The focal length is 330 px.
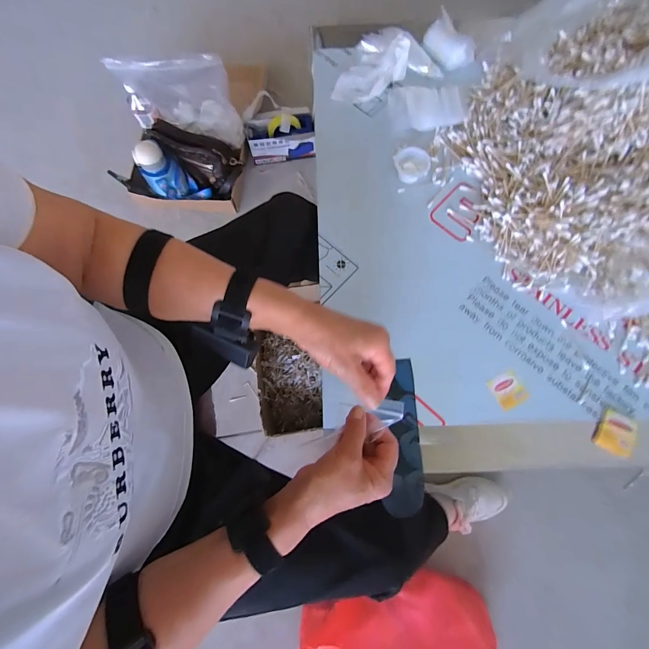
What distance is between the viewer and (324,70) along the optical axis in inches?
23.87

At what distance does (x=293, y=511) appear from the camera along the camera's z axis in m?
0.284

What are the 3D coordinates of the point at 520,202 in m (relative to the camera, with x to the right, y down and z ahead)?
(0.283, -0.176, 0.474)

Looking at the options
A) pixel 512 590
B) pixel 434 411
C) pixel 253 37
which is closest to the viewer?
pixel 434 411

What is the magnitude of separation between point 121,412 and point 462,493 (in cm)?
76.4

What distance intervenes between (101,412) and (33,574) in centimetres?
7.7

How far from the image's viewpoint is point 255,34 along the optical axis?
124.9 centimetres

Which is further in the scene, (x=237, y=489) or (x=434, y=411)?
(x=434, y=411)

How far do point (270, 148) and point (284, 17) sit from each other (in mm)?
698

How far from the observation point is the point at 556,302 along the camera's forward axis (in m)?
0.470

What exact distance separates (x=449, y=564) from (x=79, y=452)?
82.4 centimetres

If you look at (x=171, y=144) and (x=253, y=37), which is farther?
(x=253, y=37)

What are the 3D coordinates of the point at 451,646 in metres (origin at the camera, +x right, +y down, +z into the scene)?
(0.219, 0.555, 0.564)

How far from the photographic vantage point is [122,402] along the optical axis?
0.709ft

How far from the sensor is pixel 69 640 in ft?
0.540

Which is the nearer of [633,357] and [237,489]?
[237,489]

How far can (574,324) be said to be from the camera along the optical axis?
1.513 ft

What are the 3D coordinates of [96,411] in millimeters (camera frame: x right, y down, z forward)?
(-133, 51, 191)

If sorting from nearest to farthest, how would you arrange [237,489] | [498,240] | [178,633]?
[178,633]
[237,489]
[498,240]

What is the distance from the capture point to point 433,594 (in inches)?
26.22

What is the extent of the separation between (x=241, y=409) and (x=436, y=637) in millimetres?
616

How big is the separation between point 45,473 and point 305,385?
655 millimetres

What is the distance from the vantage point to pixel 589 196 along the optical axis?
17.99 inches
